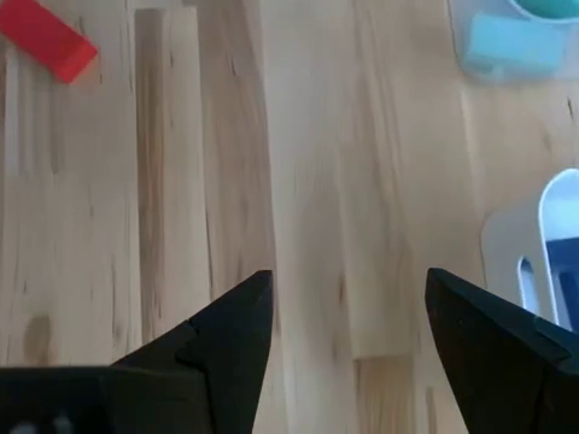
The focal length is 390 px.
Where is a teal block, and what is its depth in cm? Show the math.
Pixel: (515, 47)
Endpoints: (467, 43), (563, 57)
Apparent size = sqrt((563 - 467)**2 + (57 - 43)**2) = 97 px
True size ~ 6.7 cm
Depth = focal length * true size / apparent size = 390 * 6.7 / 97 = 26.9 cm
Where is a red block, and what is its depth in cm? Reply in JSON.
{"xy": [27, 23], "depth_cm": 25.8}
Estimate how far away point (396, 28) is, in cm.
27.4
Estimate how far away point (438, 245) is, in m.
0.257
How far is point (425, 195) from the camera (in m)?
0.260
